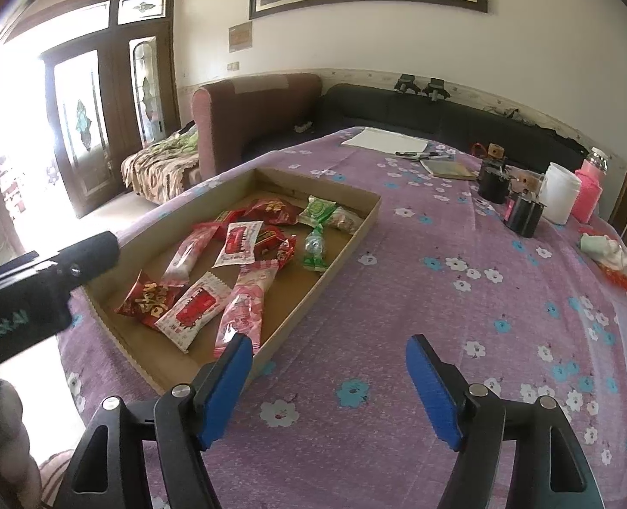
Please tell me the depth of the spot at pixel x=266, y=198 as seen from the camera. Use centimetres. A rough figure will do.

38 centimeters

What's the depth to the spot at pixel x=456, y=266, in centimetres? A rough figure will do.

27 centimeters

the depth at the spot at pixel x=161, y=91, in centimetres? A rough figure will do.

232 centimeters

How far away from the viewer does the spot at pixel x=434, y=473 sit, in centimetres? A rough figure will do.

11 centimeters

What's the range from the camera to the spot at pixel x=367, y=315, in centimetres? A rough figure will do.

22 centimeters

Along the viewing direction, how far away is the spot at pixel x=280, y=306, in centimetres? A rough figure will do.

22 centimeters

